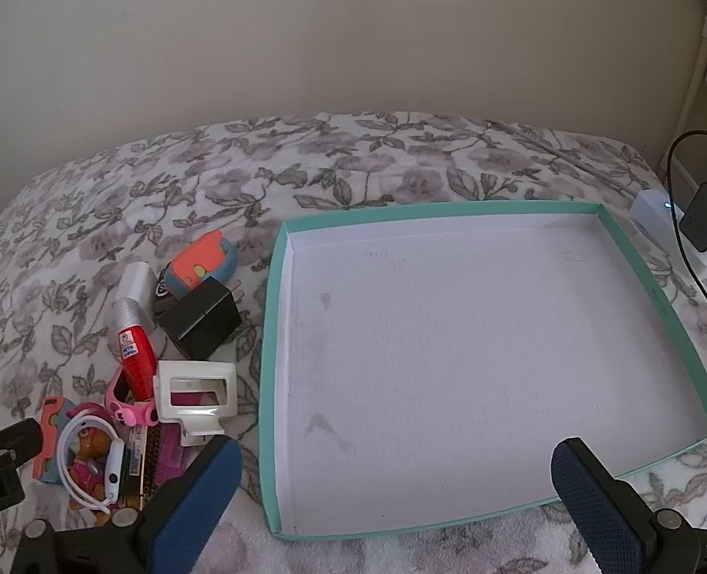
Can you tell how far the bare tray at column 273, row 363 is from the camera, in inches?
Around 8.6 inches.
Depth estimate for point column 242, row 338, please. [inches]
Around 10.3 inches.
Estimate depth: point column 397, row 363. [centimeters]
Around 23.3 centimeters.
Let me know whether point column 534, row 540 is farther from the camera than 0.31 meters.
No.
